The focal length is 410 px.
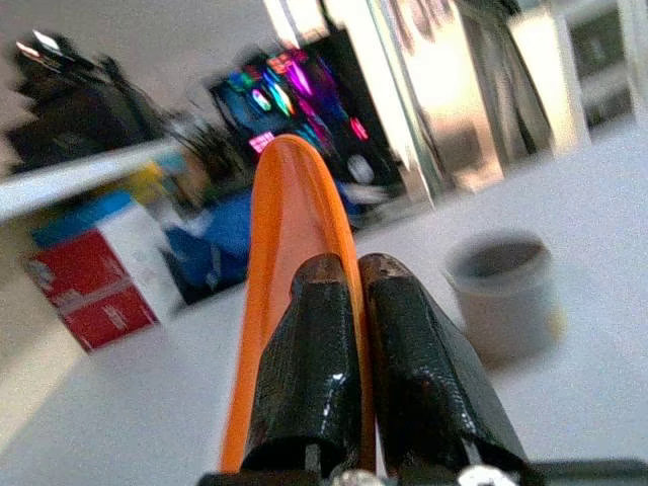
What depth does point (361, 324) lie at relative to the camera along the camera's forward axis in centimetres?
7.4

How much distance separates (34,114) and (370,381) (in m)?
1.06

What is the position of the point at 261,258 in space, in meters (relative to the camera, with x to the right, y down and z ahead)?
(-0.034, 0.011, 0.223)

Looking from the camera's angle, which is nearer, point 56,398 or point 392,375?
point 392,375

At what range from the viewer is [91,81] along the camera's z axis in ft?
2.96

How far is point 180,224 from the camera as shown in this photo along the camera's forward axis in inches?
32.81

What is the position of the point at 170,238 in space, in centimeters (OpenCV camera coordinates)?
(-31.5, -0.1, 83.3)

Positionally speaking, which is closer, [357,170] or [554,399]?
[554,399]

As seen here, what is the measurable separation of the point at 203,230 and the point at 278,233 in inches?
25.42

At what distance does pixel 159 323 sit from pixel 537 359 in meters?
0.65

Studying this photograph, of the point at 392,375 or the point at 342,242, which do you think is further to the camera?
the point at 342,242

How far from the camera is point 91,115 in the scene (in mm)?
877

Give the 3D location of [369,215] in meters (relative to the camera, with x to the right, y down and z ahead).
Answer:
(0.090, -0.048, 0.831)

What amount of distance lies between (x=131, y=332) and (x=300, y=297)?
0.79 meters

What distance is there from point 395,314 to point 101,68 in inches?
44.92

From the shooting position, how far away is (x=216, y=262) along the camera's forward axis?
0.82 meters

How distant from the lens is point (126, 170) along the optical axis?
79.4 centimetres

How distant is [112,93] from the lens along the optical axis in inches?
36.01

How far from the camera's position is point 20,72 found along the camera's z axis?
0.88 metres

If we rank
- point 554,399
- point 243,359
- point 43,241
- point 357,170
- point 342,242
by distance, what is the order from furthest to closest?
point 357,170 → point 43,241 → point 554,399 → point 243,359 → point 342,242

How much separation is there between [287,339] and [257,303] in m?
0.17

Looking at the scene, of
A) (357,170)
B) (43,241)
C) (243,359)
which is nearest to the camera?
(243,359)

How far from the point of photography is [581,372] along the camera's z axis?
0.30m
